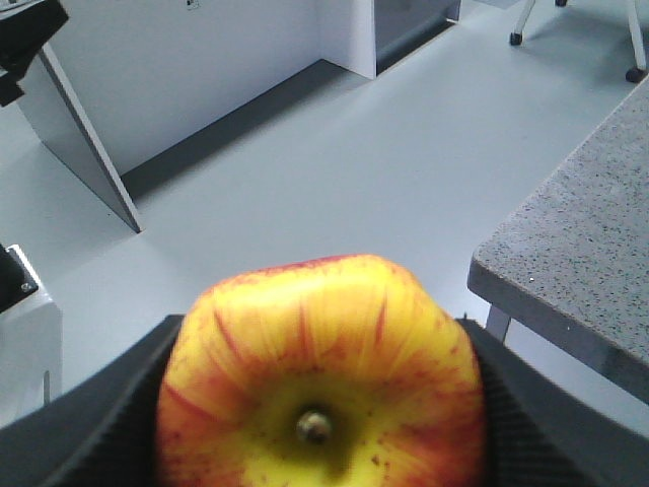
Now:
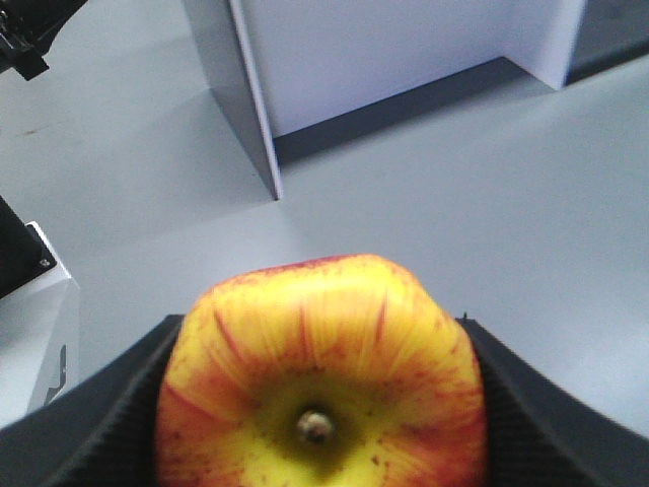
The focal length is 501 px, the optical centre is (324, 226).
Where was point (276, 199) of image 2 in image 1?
[138, 232]
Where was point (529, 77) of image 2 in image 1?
[347, 72]
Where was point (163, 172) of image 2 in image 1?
[9, 237]
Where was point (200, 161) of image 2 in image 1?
[48, 216]
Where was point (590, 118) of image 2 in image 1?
[404, 97]
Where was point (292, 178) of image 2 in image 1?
[149, 209]
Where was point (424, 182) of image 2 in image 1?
[278, 182]
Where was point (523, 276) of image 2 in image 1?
[380, 240]
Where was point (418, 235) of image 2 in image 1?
[283, 230]
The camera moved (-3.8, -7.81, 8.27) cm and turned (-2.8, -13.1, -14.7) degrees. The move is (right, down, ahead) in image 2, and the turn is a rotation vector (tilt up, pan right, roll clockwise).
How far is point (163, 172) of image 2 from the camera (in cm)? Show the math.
In image 1: (9, 237)
Lens distortion: small
Corrected for the turn = (9, 237) rotated by (2.8, 13.1, 14.7) degrees = (159, 154)
Parallax in y = 154 - 172 = -18 px
Pixels from centre = 154 - 226 = -72 px
Depth = (focal length * move down - pixels from centre * move ahead) / parallax = (501 * (-7.81) - (-72) * 8.27) / (-18) = (-3912.81 - (-595.44)) / (-18) = -3317.37 / (-18) = 184.3 cm
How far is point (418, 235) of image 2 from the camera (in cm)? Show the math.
In image 1: (283, 230)
Lens distortion: small
Corrected for the turn = (283, 230) rotated by (2.8, 13.1, 14.7) degrees = (400, 210)
Parallax in y = 210 - 235 = -25 px
Pixels from centre = 210 - 226 = -16 px
Depth = (focal length * move down - pixels from centre * move ahead) / parallax = (501 * (-7.81) - (-16) * 8.27) / (-25) = (-3912.81 - (-132.32)) / (-25) = -3780.49 / (-25) = 151.2 cm
